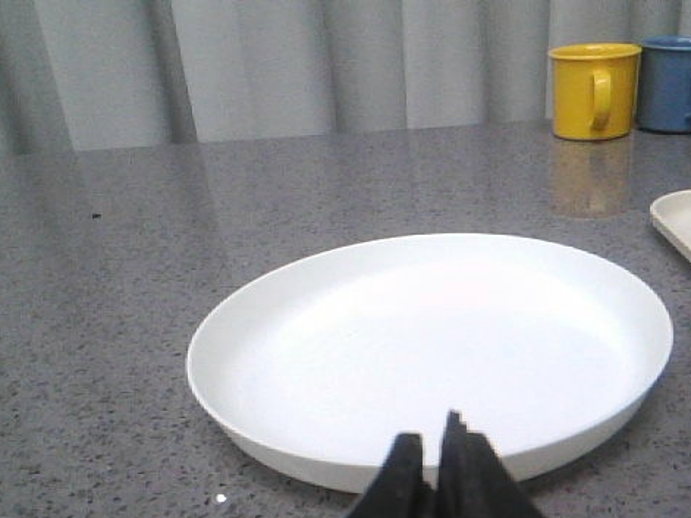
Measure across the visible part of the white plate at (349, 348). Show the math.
Physical size ≈ 17.1 cm
Edges: (187, 377), (670, 342)
Apparent size = √((670 − 187)² + (377 − 342)²) = 484 px
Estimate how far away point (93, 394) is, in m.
0.289
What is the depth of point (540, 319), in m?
0.322
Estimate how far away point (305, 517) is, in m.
0.217
